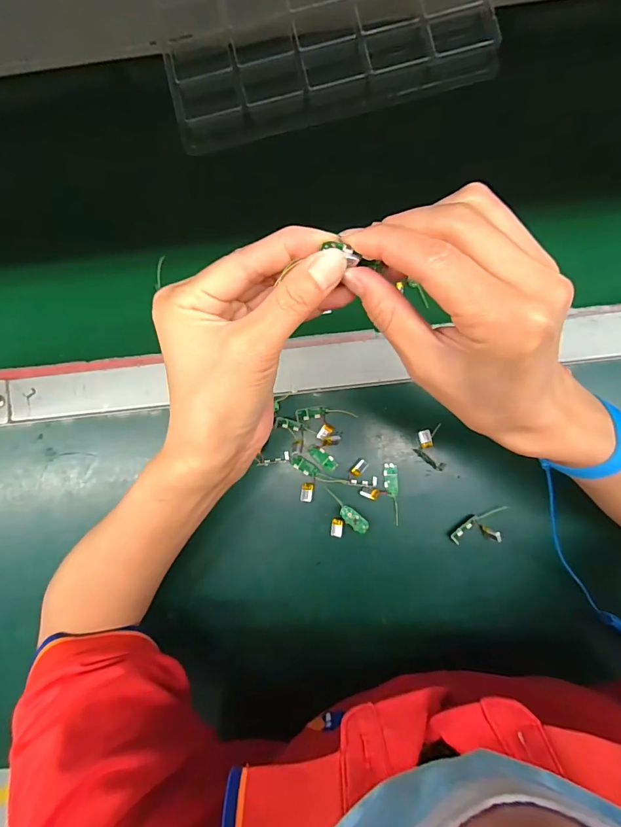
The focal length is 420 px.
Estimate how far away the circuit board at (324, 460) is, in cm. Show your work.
Edges: (309, 448), (334, 470)
Actual span ≈ 2.9 cm
Span in pixels = √((334 - 309)² + (470 - 448)²) = 33 px
Distance from the camera = focal length · actual span / span in pixels = 420 · 2.9 / 33 = 36.9 cm
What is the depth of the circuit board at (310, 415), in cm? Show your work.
Edges: (295, 415), (327, 411)
Actual span ≈ 2.8 cm
Span in pixels = √((327 - 295)² + (415 - 411)²) = 32 px
Distance from the camera = focal length · actual span / span in pixels = 420 · 2.8 / 32 = 36.8 cm
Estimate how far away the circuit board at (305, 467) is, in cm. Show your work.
Edges: (291, 457), (316, 474)
Actual span ≈ 2.7 cm
Span in pixels = √((316 - 291)² + (474 - 457)²) = 30 px
Distance from the camera = focal length · actual span / span in pixels = 420 · 2.7 / 30 = 37.8 cm
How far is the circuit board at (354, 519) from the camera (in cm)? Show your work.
Edges: (340, 508), (367, 531)
Actual span ≈ 3.0 cm
Span in pixels = √((367 - 340)² + (531 - 508)²) = 35 px
Distance from the camera = focal length · actual span / span in pixels = 420 · 3.0 / 35 = 36.0 cm
